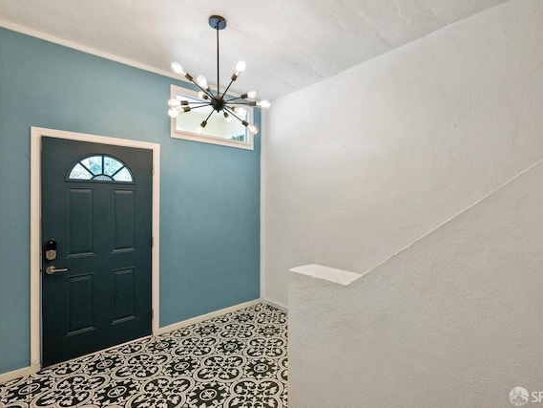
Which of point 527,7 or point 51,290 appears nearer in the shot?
point 527,7

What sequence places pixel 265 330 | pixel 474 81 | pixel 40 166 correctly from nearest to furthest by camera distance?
pixel 474 81
pixel 40 166
pixel 265 330

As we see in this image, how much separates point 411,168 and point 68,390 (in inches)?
141

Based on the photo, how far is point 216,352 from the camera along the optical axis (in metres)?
2.81

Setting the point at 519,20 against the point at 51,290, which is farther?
the point at 51,290

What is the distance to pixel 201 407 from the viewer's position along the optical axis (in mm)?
2064

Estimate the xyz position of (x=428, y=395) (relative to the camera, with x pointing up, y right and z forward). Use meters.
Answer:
(-0.78, 0.64, 1.05)

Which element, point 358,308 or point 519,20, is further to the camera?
point 519,20

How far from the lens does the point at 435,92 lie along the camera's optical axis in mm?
2342

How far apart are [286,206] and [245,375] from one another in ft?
6.93

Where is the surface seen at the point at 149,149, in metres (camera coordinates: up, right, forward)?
(0.63, -1.41, 3.15)

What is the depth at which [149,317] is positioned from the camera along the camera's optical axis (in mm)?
3181

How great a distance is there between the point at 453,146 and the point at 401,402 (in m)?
2.03

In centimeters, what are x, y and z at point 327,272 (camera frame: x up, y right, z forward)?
(-40, 33, 154)

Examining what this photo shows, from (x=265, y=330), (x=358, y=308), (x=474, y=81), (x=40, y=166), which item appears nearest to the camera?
(x=358, y=308)

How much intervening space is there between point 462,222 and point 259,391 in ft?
6.94

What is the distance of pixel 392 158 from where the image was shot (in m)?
2.65

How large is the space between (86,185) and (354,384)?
2902mm

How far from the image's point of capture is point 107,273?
2906 mm

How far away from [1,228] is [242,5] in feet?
9.12

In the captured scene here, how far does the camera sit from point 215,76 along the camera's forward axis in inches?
132

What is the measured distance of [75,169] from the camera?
2.72m

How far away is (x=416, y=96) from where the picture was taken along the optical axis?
2.47 metres
